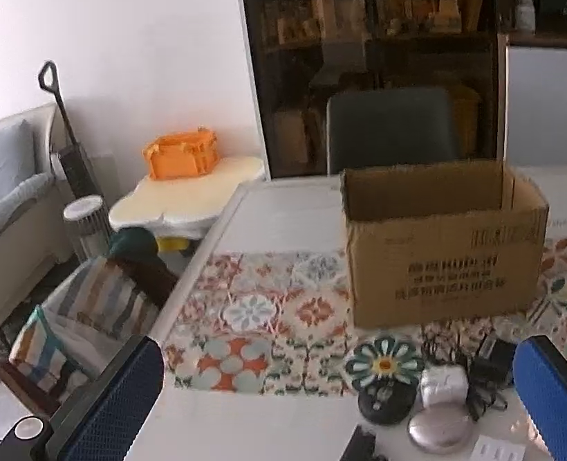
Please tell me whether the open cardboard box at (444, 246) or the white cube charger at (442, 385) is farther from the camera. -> The open cardboard box sits farther back.
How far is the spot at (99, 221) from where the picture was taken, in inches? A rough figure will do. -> Roughly 64 inches from the viewpoint.
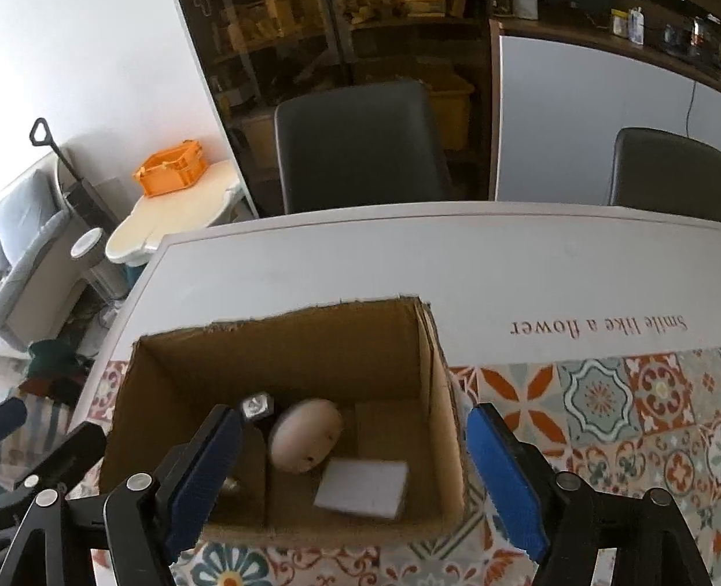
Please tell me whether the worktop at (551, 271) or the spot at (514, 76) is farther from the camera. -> The spot at (514, 76) sits farther back.
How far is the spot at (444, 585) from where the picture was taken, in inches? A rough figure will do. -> Roughly 9 inches from the viewpoint.
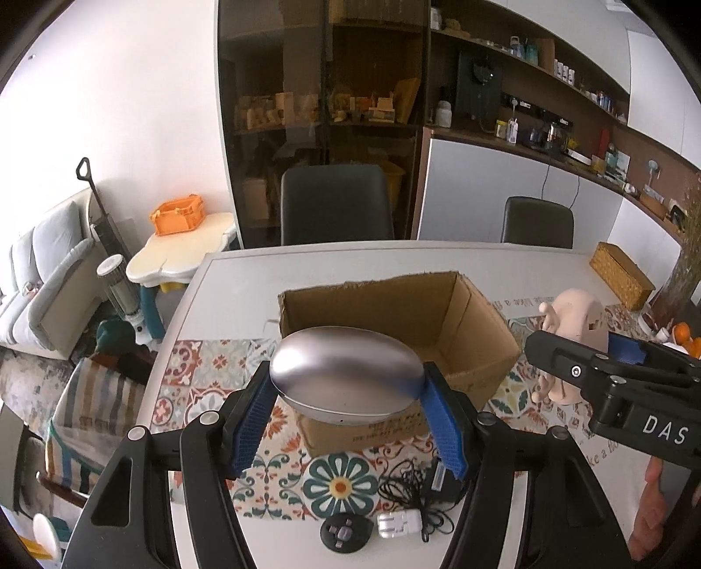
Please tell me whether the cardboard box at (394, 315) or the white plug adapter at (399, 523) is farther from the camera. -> The cardboard box sits farther back.
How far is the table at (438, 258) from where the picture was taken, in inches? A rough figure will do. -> Roughly 25 inches from the viewpoint.
